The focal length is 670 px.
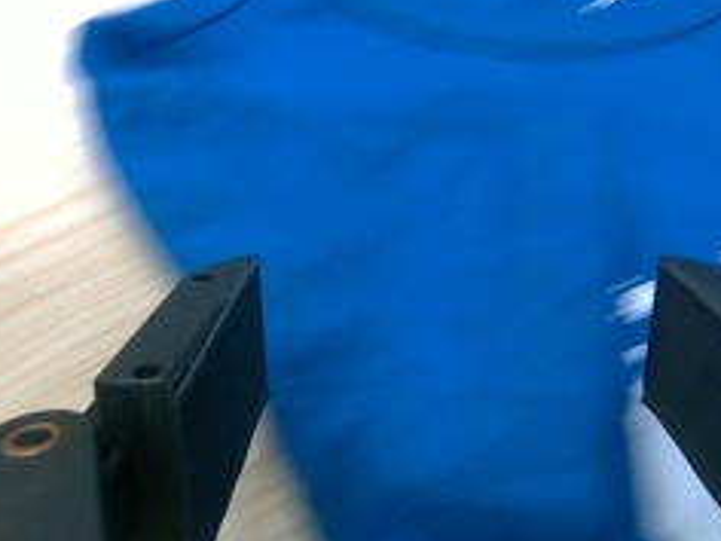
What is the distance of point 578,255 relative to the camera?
0.440 ft

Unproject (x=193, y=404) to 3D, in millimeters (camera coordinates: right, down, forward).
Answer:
(-17, 14, 72)

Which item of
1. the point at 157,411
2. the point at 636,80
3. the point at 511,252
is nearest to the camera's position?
the point at 157,411

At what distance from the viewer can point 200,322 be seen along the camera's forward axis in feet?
0.257

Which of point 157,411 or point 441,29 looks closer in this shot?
point 157,411

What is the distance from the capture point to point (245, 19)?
169 mm

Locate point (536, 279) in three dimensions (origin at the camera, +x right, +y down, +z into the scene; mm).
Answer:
(36, 2, 132)

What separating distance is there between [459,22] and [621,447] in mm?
111

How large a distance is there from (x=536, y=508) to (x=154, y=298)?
3.20 inches

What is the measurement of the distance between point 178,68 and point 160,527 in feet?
0.396

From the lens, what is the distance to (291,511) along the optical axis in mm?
112

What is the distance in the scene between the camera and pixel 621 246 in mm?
135

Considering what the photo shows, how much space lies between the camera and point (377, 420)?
119 millimetres

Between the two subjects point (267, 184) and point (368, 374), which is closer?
point (368, 374)

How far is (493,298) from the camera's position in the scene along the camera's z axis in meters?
0.130

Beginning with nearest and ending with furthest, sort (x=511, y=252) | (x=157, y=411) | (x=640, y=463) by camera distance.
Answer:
(x=157, y=411) < (x=640, y=463) < (x=511, y=252)

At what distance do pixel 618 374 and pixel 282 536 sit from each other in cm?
6.6

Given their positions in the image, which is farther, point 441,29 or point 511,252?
point 441,29

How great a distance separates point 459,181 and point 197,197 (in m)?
0.057

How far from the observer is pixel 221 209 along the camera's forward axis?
5.62 inches

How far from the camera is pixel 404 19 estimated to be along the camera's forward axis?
169 mm

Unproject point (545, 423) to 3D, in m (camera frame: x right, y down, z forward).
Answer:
(0.033, 0.027, 0.117)
